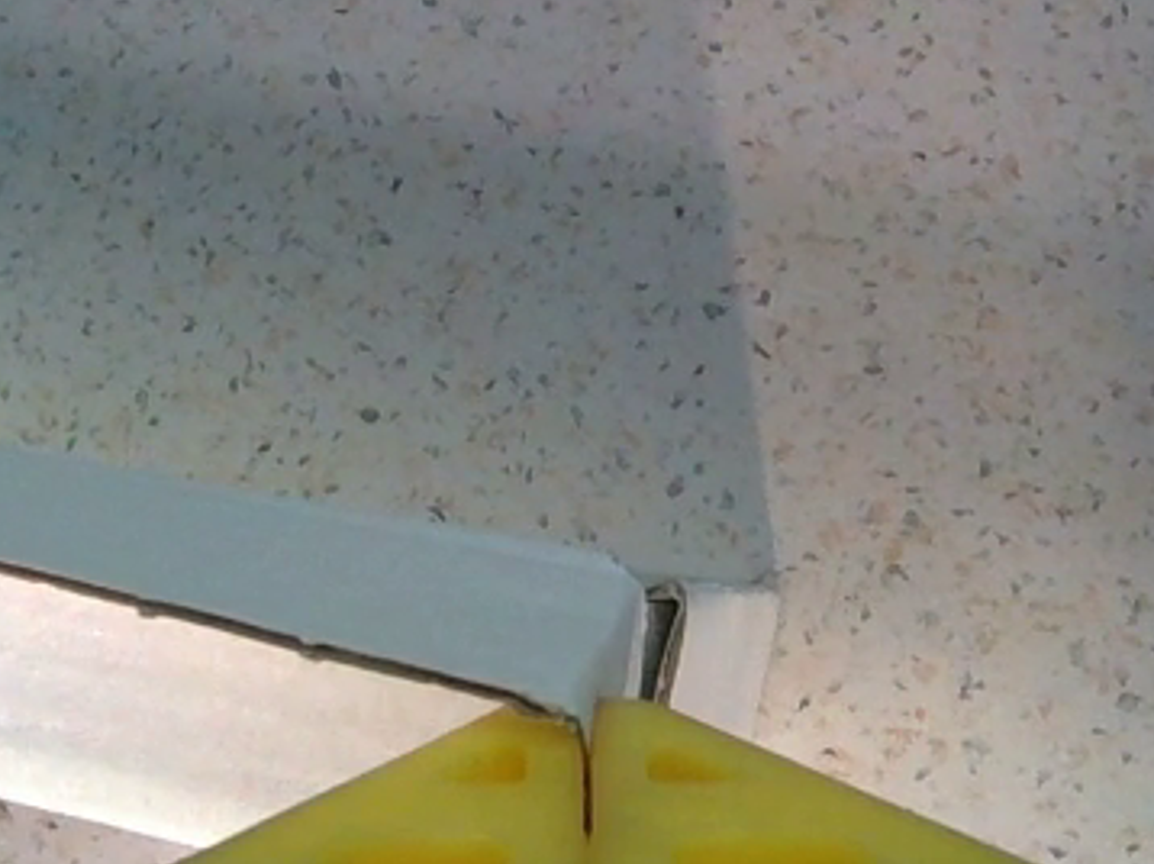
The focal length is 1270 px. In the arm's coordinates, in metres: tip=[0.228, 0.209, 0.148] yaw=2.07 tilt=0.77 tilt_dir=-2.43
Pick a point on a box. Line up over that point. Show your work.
Box: pixel (20, 549)
Spot straight below the gripper: (751, 718)
Gap right in the picture ≈ -0.052 m
Gap up in the picture ≈ 0.018 m
Picture right, in the arm's axes = (cos(yaw), sin(yaw)) = (cos(2.07), sin(2.07)) = (-0.479, 0.878)
Picture up, in the arm's axes = (-sin(yaw), cos(yaw)) = (-0.878, -0.479)
Move = gap right × picture right + gap up × picture up = -0.052 × (-0.479, 0.878) + 0.018 × (-0.878, -0.479) = (0.009, -0.054) m
New position = tip + move = (0.228, 0.209) + (0.009, -0.054) = (0.237, 0.155) m
Length of the move = √(0.009² + (-0.054)²) = 0.055 m
Already lined up (within 0.02 m)? 0.055 ≥ 0.02, so no
